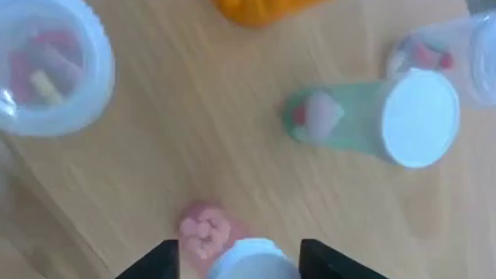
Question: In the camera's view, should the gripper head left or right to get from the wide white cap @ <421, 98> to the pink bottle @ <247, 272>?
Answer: left

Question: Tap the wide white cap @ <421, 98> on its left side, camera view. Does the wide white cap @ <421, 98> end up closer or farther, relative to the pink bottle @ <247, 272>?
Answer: farther

